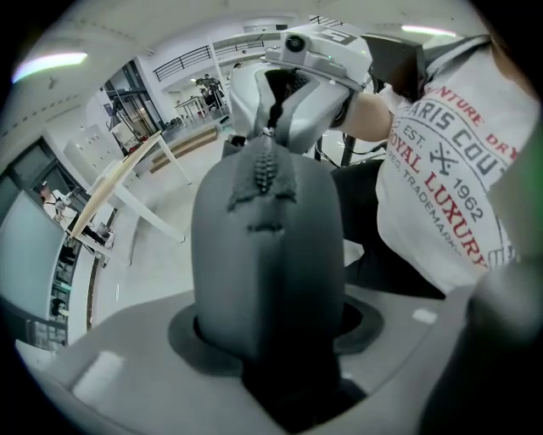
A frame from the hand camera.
viewer distance to point [374, 173] = 29.1 cm
distance between point [188, 246] and point [374, 173] = 107.3 cm
distance camera to point [188, 246] = 79.6 cm
point [369, 170] observed depth = 30.7 cm
measured distance point [374, 199] to point [363, 173] = 8.7 cm
deeper of point [351, 194] and point [374, 199] = point [351, 194]
point [363, 173] z distance from camera = 31.9 cm
